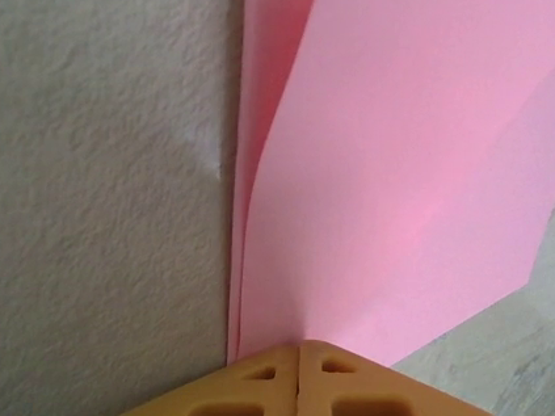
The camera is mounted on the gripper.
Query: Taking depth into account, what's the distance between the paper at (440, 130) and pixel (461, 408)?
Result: 4 cm
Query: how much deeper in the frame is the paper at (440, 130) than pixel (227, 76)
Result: 3 cm
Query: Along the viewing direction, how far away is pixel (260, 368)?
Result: 8 cm
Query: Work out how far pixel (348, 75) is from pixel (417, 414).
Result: 5 cm
